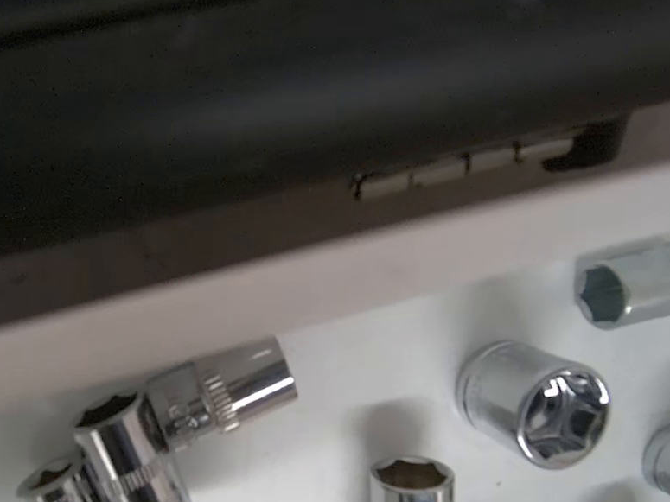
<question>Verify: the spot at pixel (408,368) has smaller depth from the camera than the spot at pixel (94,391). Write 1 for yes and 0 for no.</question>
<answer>0</answer>
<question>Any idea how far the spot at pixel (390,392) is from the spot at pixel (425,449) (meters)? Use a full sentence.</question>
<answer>A string stretched from the spot at pixel (390,392) to the spot at pixel (425,449) would measure 0.015 m.</answer>
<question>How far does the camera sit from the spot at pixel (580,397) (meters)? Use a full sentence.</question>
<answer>Along the camera's viewing axis, the spot at pixel (580,397) is 0.119 m out.</answer>
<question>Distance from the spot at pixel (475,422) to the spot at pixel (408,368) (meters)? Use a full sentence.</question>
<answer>The distance from the spot at pixel (408,368) to the spot at pixel (475,422) is 0.018 m.</answer>
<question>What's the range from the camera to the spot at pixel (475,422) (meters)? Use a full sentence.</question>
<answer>The camera is separated from the spot at pixel (475,422) by 0.127 m.</answer>
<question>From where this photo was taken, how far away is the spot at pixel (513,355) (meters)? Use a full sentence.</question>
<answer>The z-distance from the camera to the spot at pixel (513,355) is 0.125 m.</answer>
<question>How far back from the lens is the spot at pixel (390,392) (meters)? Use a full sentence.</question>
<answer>The camera sees the spot at pixel (390,392) at a depth of 0.122 m.</answer>
